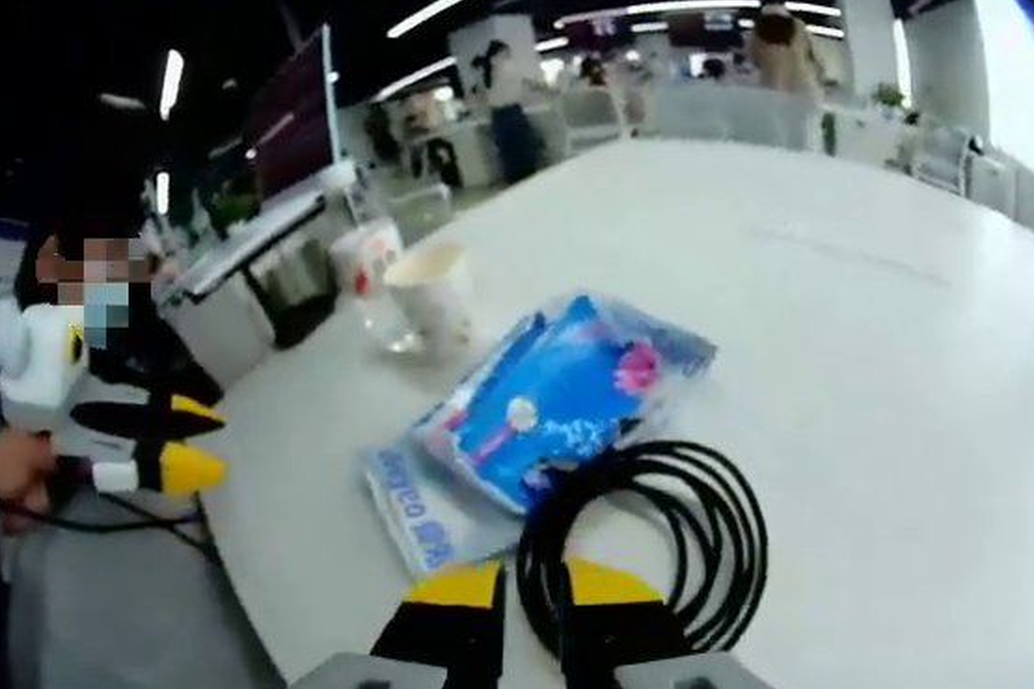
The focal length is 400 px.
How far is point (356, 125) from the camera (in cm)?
362.7
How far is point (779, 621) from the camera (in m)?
0.123
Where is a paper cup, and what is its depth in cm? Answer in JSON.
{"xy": [429, 285], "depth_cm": 26.0}
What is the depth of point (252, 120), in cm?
50.3
